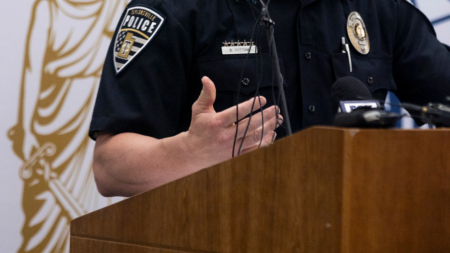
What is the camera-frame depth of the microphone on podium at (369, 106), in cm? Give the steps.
Edges: (334, 115), (400, 115)
Actual size across the view: about 9.4 cm
Size in pixels = 400 - 334 = 66 px
Focal length: about 3520 px
Distance = focal length * actual size / size in pixels = 3520 * 9.4 / 66 = 501.3 cm
